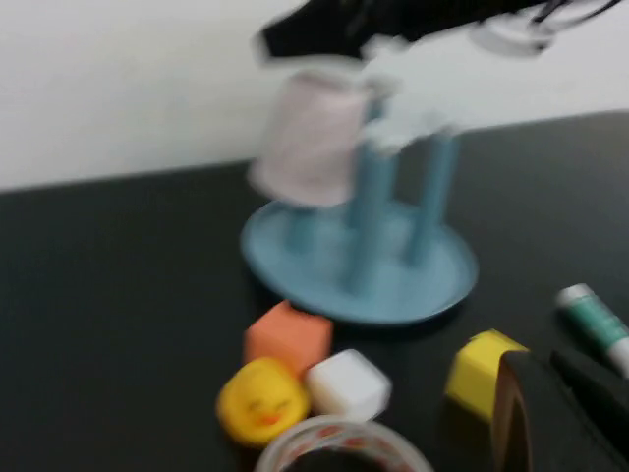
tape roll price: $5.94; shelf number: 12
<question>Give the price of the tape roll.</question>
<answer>It is $5.94.</answer>
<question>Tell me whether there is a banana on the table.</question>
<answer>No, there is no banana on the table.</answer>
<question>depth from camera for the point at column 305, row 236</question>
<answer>Approx. 514 millimetres</answer>
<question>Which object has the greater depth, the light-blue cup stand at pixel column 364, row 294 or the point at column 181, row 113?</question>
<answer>The point at column 181, row 113</answer>
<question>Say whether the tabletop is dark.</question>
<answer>Yes, the tabletop is dark.</answer>
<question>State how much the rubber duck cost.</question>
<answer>I can't tell from the photo what the rubber duck cost.</answer>
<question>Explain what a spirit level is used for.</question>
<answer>A spirit level is used to check whether a surface is perfectly horizontal or vertical.</answer>
